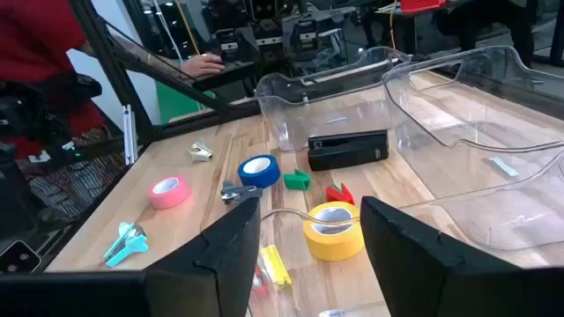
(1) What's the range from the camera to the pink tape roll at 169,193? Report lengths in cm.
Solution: Its depth is about 43.2 cm.
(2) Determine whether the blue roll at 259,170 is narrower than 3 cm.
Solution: Nope
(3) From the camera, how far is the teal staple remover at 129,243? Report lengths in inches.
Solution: I'd say 14.0 in.
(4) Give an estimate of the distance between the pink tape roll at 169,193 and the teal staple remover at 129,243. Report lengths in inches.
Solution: It's about 3.8 in.
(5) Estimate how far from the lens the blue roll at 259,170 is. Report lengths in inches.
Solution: Its depth is about 17.3 in.
